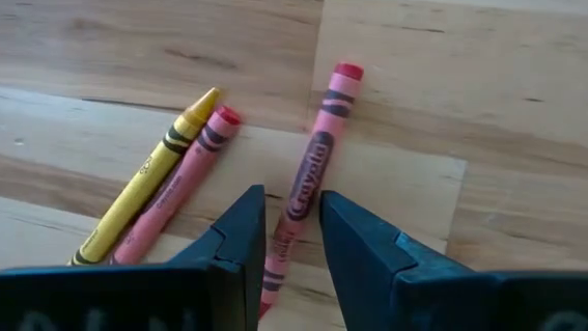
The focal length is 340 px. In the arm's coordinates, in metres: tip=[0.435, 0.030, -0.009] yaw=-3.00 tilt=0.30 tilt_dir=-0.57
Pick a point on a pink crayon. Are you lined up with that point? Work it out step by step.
Pink crayon: at (308, 176)
Where the gripper would land: (303, 201)
Gap right in the picture ≈ 0.001 m
Gap up in the picture ≈ 0.008 m
Picture right, in the arm's axes = (cos(yaw), sin(yaw)) = (cos(-3.00), sin(-3.00)) = (-0.990, -0.141)
Picture up, in the arm's axes = (-sin(yaw), cos(yaw)) = (0.141, -0.990)
Move = gap right × picture right + gap up × picture up = 0.001 × (-0.990, -0.141) + 0.008 × (0.141, -0.990) = (0.000, -0.008) m
New position = tip + move = (0.435, 0.030) + (0.000, -0.008) = (0.435, 0.022) m
Distance to move = √(0.000² + (-0.008)²) = 0.008 m
Lined up (within 0.02 m)? 0.008 < 0.02, so yes
